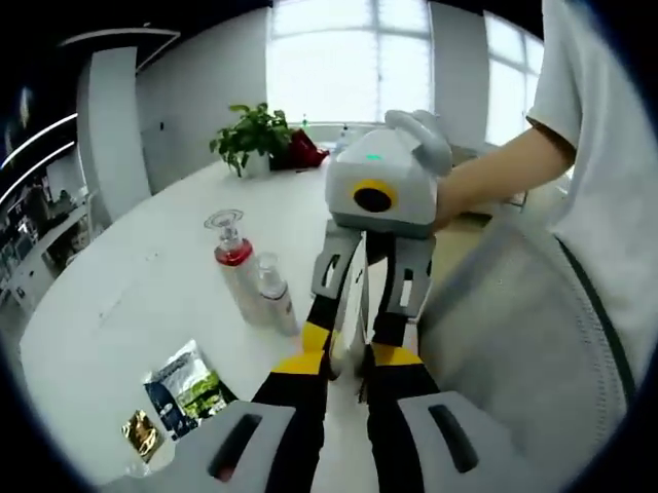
Question: What's the camera depth reading for the spot at (418, 334)?
Answer: Roughly 29.0 centimeters from the viewpoint.

Question: Measure the spot at (191, 168) to the spot at (287, 126), straight line.
Answer: Just about 254.3 centimeters.

Question: From the camera's point of view, which is nearer: the spot at (287, 126) or the spot at (190, 135)?
Answer: the spot at (287, 126)

Question: Give the depth of the spot at (246, 219) relative to the camera.
Answer: The camera is 55.9 centimeters from the spot at (246, 219).

Question: What's the 3D distance the spot at (360, 182) to the spot at (307, 311)?
Answer: That's roughly 23.9 centimeters.

